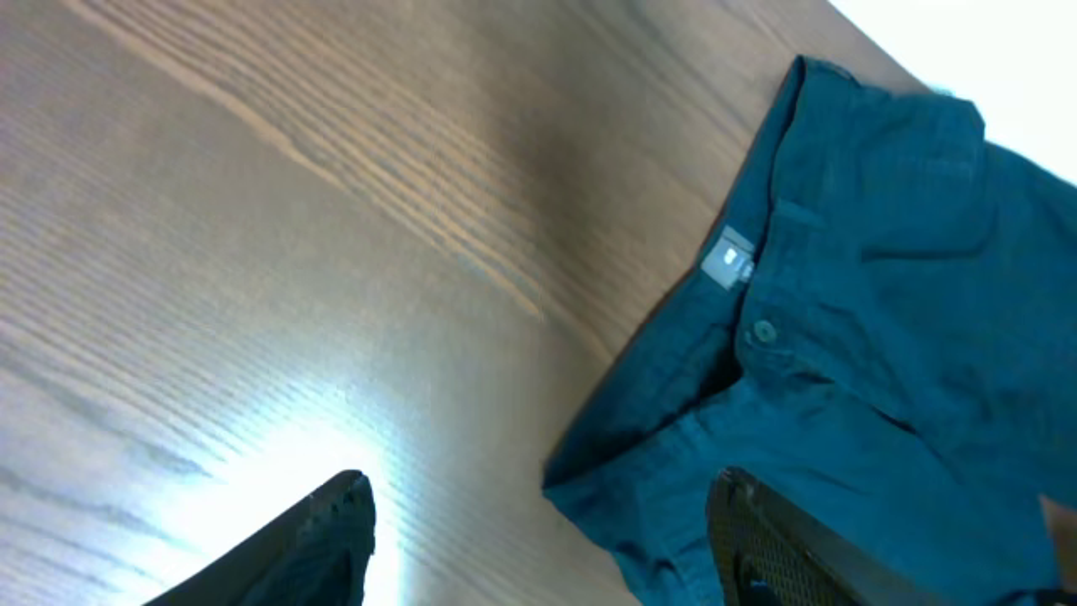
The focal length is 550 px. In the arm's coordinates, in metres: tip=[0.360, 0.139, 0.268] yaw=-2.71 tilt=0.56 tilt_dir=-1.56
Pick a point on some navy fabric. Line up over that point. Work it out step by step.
Navy fabric: pixel (892, 409)
Going straight down, the gripper lands at: (435, 373)
Gap right in the image ~ 0.356 m
Gap up in the image ~ -0.030 m
Image right, in the arm's axes = (cos(yaw), sin(yaw)) = (cos(-2.71), sin(-2.71)) = (-0.908, -0.418)
Image up, in the arm's axes = (-sin(yaw), cos(yaw)) = (0.418, -0.908)
Move = gap right * image right + gap up * image up = 0.356 * (-0.908, -0.418) + (-0.030) * (0.418, -0.908) = (-0.336, -0.122) m
Target = tip + move = (0.360, 0.139) + (-0.336, -0.122) = (0.024, 0.017) m
Length of the move = sqrt((-0.336)**2 + (-0.122)**2) = 0.357 m
Already lined up (within 0.02 m)? 0.357 >= 0.02, so no
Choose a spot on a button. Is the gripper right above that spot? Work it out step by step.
Button: pixel (764, 329)
Going straight down, the gripper lands at: (435, 373)
Gap right in the image ~ 0.242 m
Gap up in the image ~ 0.034 m
Image right, in the arm's axes = (cos(yaw), sin(yaw)) = (cos(-2.71), sin(-2.71)) = (-0.908, -0.418)
Image up, in the arm's axes = (-sin(yaw), cos(yaw)) = (0.418, -0.908)
Move = gap right * image right + gap up * image up = 0.242 * (-0.908, -0.418) + 0.034 * (0.418, -0.908) = (-0.206, -0.132) m
Target = tip + move = (0.360, 0.139) + (-0.206, -0.132) = (0.154, 0.007) m
Length of the move = sqrt((-0.206)**2 + (-0.132)**2) = 0.245 m
Lined up (within 0.02 m)? 0.245 >= 0.02, so no
